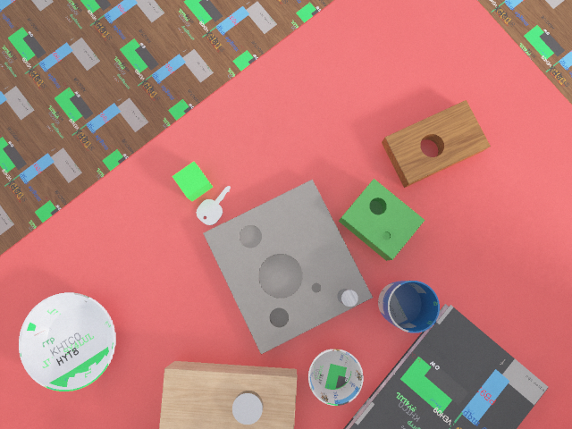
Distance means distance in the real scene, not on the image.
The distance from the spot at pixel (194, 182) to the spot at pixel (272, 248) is 10.7 cm.
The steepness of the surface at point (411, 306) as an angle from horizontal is 0°.
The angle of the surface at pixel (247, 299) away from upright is 90°.
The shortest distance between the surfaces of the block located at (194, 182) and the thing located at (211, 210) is 0.7 cm.
